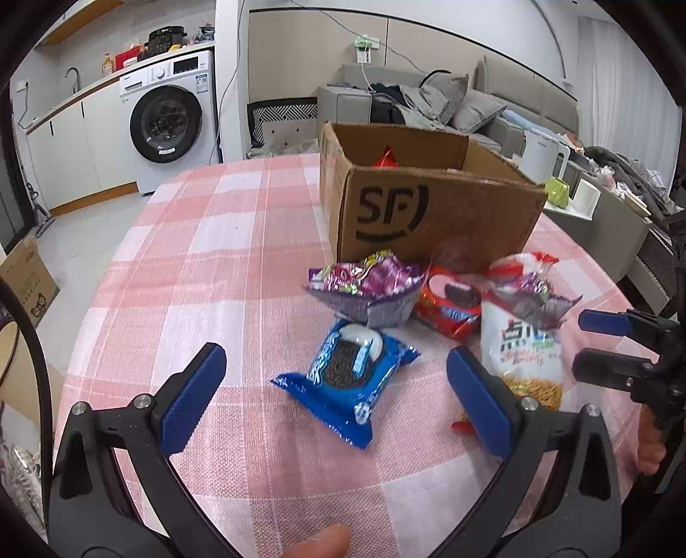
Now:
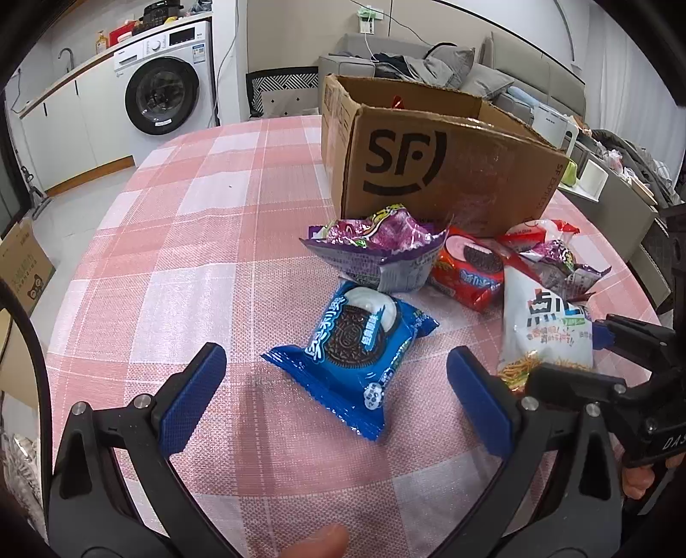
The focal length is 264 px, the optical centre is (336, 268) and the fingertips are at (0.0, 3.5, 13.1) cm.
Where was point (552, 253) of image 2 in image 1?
[527, 287]
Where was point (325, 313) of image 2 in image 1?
[323, 346]
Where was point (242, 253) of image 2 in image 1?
[250, 291]
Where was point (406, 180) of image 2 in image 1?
[393, 228]
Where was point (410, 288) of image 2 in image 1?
[396, 323]
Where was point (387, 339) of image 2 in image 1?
[374, 367]
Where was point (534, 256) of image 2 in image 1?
[510, 291]
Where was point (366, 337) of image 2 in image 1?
[357, 365]
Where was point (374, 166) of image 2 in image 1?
[364, 218]
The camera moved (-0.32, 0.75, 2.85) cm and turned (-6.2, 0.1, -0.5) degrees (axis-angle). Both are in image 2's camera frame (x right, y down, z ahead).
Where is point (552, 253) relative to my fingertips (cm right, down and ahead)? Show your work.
Same point in image 1: (527, 287)
Lens distortion: too large to triangulate
Estimated depth ≈ 13.7 cm
Right of the camera ≈ 15.0 cm
Down from the camera ≈ -1.0 cm
From the fingertips = (right, down, depth) - fingertips = (15.0, -1.0, 13.7) - (0.0, 3.5, 13.1) = (15.0, -4.5, 0.6) cm
Between the fingers? no
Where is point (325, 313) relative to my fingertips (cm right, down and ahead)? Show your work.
Same point in image 1: (323, 346)
Lens distortion: small
Without the rotation = (323, 346) rotated by (6.2, -0.1, 0.5) degrees = (322, 316)
Disparity in x = 322 - 325 = -3 px, too small to triangulate
Estimated depth ≈ 13.7 cm
Right of the camera = (x - centre x) × depth / focal length = (325 - 336) × 13.7 / 264 = -0.6 cm
Down from the camera = (y - centre y) × depth / focal length = (313 - 268) × 13.7 / 264 = 2.3 cm
From the fingertips = (right, down, depth) - fingertips = (-0.6, 2.3, 13.7) - (0.0, 3.5, 13.1) = (-0.6, -1.2, 0.6) cm
Between the fingers? maybe
